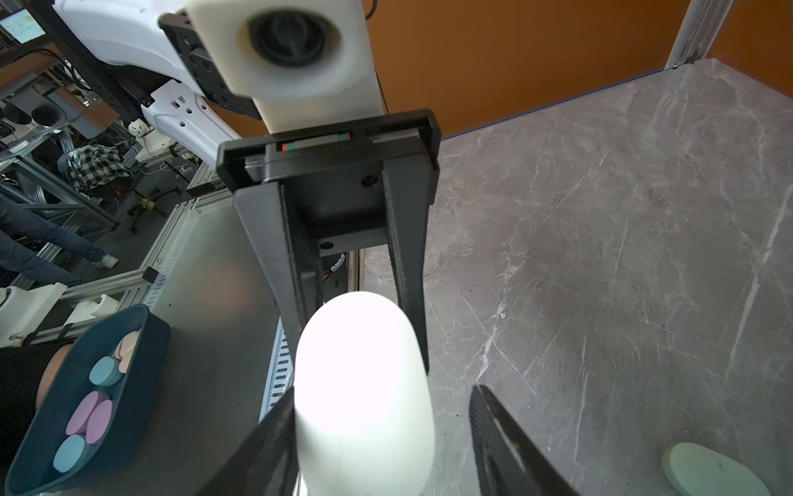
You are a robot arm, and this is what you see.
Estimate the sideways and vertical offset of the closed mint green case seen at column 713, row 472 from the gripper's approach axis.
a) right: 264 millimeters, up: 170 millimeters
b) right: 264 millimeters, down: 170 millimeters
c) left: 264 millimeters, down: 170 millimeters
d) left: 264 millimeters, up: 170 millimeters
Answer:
b
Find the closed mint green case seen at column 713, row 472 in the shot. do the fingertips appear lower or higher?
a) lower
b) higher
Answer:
b
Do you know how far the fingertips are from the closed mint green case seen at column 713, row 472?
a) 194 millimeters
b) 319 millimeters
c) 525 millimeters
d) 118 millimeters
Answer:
b
